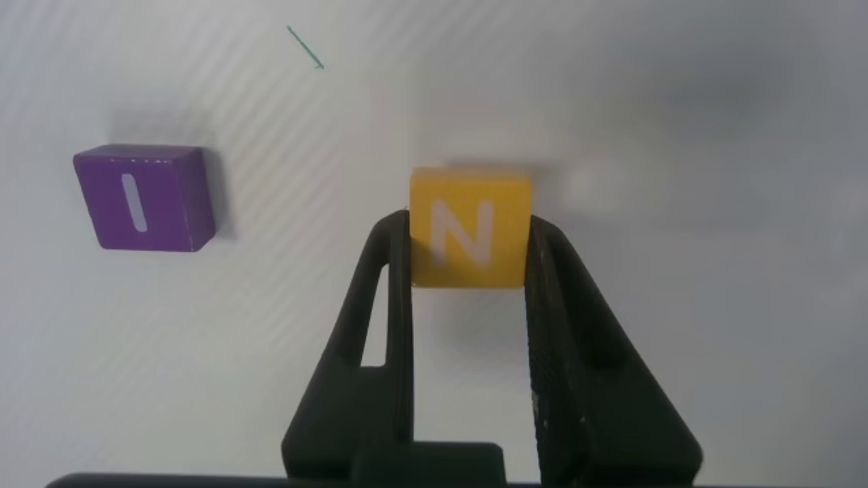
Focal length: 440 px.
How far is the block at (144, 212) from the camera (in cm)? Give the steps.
Actual size ≈ 3.0 cm
Edge pixels: (144, 145), (144, 250)
Size in the image = 250 - 145 = 105 px
Depth = focal length × actual size / size in the image = 440 × 3.0 / 105 = 12.6 cm
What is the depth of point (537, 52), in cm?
11.9
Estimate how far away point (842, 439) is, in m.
0.178
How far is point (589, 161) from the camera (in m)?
0.131
